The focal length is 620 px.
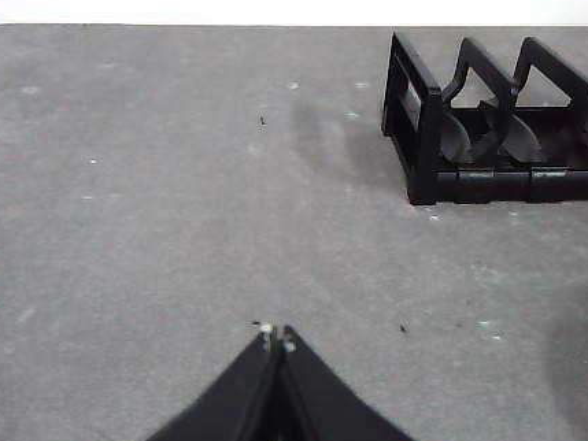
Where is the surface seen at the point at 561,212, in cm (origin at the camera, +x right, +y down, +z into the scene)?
(17.0, -0.5, 40.3)

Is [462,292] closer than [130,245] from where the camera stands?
Yes

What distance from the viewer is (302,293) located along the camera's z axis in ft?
1.07

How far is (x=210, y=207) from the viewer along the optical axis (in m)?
0.40

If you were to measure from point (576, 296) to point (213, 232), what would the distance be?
0.20 m

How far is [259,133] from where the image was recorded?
1.617ft

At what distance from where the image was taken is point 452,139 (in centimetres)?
43.3

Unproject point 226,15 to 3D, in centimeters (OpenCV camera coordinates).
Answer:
(-8.1, -24.6, 74.5)

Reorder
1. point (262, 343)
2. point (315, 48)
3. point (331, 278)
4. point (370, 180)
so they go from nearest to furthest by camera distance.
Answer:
point (262, 343), point (331, 278), point (370, 180), point (315, 48)

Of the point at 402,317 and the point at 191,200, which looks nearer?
the point at 402,317

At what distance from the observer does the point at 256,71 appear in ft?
2.01

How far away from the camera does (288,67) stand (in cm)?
62.2

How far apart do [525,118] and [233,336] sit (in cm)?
31.6

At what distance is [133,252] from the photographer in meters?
0.35

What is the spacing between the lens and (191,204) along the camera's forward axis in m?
0.40

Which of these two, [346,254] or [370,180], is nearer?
[346,254]

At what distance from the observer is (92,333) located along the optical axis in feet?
0.97

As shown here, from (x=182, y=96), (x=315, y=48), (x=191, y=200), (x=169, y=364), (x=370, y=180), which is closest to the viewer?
(x=169, y=364)

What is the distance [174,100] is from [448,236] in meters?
0.28

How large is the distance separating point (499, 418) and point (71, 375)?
0.608 feet

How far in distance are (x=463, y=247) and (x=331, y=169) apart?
11.8cm

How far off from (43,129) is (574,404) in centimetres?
41.4

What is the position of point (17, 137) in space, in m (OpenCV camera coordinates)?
(-0.213, -0.064, 0.476)
